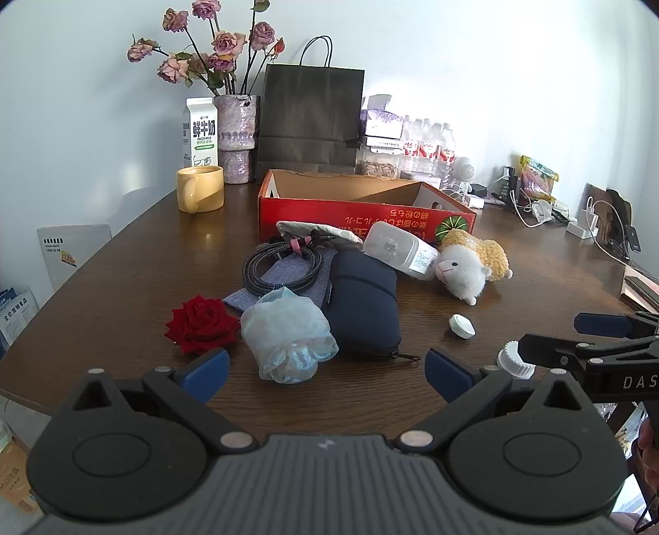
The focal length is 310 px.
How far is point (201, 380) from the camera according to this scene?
10.2 cm

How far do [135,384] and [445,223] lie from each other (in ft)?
1.46

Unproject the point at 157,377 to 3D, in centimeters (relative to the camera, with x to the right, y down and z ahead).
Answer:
(-5.4, 3.2, 8.3)

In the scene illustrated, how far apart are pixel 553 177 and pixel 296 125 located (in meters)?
0.95

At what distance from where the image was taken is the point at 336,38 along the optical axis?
68.3 cm

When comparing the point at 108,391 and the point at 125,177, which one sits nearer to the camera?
the point at 108,391

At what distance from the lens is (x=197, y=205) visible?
52.7cm

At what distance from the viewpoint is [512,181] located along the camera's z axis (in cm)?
87.0

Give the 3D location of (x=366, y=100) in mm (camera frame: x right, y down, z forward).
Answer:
(113, -503, 780)

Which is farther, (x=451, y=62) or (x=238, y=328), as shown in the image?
(x=451, y=62)

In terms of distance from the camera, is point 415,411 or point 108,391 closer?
point 108,391

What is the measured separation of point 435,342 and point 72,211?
122.1 cm

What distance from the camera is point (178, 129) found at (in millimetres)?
770

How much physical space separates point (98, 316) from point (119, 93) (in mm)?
850

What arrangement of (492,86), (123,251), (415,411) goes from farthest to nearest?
(492,86)
(123,251)
(415,411)

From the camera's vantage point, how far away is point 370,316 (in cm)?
25.8

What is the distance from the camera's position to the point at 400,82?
0.76 m

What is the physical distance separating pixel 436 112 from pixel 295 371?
2.952 ft

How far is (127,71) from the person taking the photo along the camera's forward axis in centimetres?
64.5

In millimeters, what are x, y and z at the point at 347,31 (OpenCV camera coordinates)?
(57, -691, 673)

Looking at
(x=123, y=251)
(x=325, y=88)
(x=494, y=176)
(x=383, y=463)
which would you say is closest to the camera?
(x=383, y=463)

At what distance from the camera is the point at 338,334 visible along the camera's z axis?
9.50 inches

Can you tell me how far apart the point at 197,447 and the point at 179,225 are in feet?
1.65
